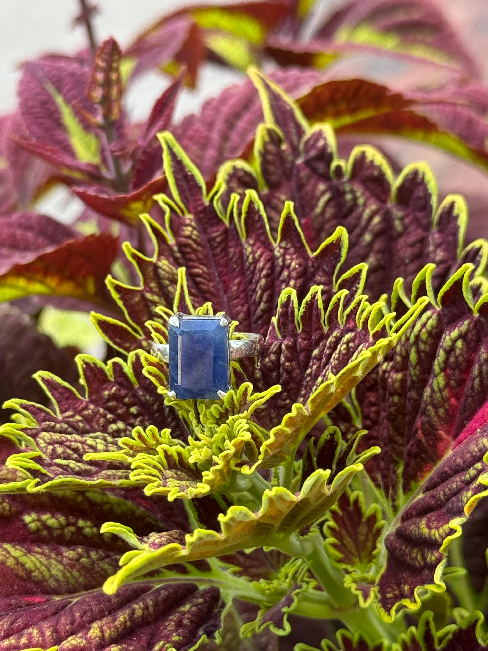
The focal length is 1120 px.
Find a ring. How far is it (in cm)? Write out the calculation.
Position in the image: (203, 355)
Edge pixels: (169, 373), (252, 333)
Span in the image = sqrt((252 - 169)^2 + (373 - 333)^2) = 92 px
True span ≈ 1.7 cm
Distance = focal length * true span / span in the image = 1120 * 1.7 / 92 = 20.7 cm
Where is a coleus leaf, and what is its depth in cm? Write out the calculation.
Position in the image: (239, 529)
Edge pixels: (107, 581), (374, 450)
Span in the image = sqrt((374 - 107)^2 + (581 - 450)^2) = 297 px
True span ≈ 5.1 cm
Distance = focal length * true span / span in the image = 1120 * 5.1 / 297 = 19.2 cm
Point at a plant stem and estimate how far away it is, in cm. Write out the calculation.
Position in the image: (344, 599)
Edge pixels: (306, 556), (390, 641)
Span in the image = sqrt((390 - 306)^2 + (641 - 556)^2) = 120 px
True span ≈ 2.4 cm
Distance = focal length * true span / span in the image = 1120 * 2.4 / 120 = 22.4 cm
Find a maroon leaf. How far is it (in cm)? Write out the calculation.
Position in the image: (348, 197)
Edge pixels: (254, 142), (473, 260)
Span in the image = sqrt((473 - 254)^2 + (260 - 142)^2) = 249 px
True span ≈ 5.5 cm
Distance = focal length * true span / span in the image = 1120 * 5.5 / 249 = 24.7 cm
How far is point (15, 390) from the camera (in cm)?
28.5
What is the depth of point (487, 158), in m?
0.31
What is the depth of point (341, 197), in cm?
24.8
